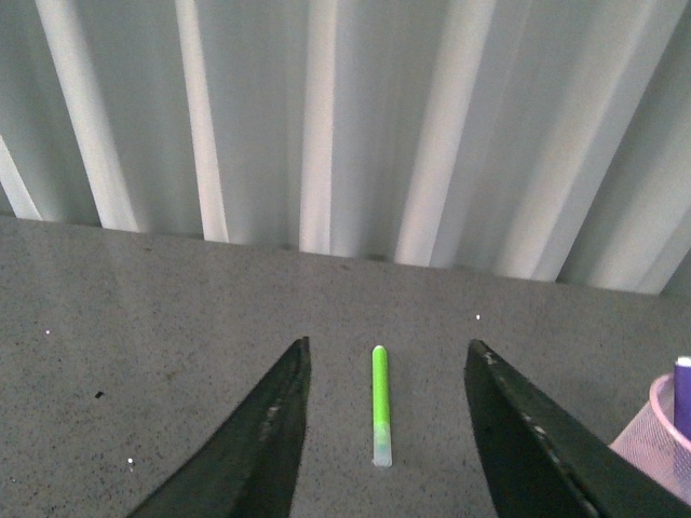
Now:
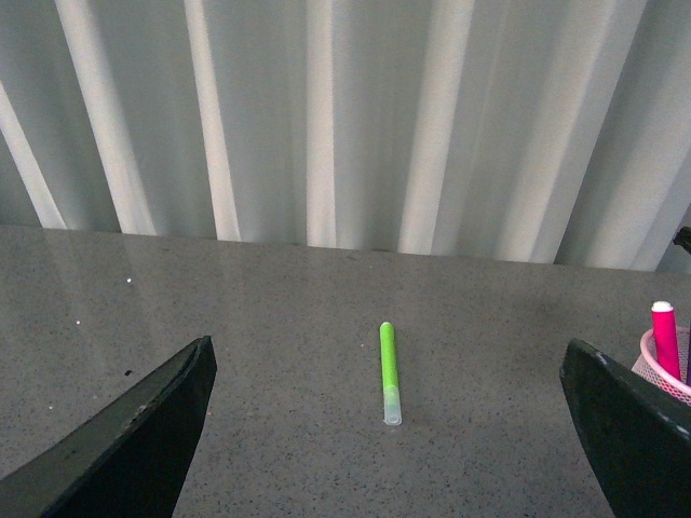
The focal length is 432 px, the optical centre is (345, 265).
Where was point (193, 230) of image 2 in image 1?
[179, 227]
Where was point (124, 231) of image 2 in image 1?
[104, 226]
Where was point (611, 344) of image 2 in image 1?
[614, 378]
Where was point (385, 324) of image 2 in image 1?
[379, 348]
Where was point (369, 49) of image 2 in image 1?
[376, 46]
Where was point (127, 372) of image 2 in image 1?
[98, 394]
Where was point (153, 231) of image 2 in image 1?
[135, 227]
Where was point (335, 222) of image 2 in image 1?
[329, 229]
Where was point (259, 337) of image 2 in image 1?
[243, 356]
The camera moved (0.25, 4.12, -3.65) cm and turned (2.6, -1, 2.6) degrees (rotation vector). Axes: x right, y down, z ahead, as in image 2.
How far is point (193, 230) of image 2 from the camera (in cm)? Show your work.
In image 1: (179, 227)
Lens distortion: small
With the camera's turn undone = (179, 227) rotated by (-2.6, 1, -2.6) degrees = (187, 254)
Disparity in y = 254 - 230 = 24 px
Pixels from centre = 254 - 265 = -11 px
Depth = (focal length * move down - pixels from centre * move ahead) / disparity = (432 * 4.12 - (-11) * (-3.65)) / 24 = (1779.84 - 40.15) / 24 = 1739.69 / 24 = 72.5 cm
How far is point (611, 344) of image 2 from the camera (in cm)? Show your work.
In image 1: (614, 378)
Lens distortion: small
With the camera's turn undone = (614, 378) rotated by (-2.6, 1, -2.6) degrees = (633, 388)
Disparity in y = 388 - 344 = 44 px
Pixels from centre = 388 - 265 = 123 px
Depth = (focal length * move down - pixels from centre * move ahead) / disparity = (432 * 4.12 - 123 * (-3.65)) / 44 = (1779.84 - (-448.95)) / 44 = 2228.79 / 44 = 50.7 cm
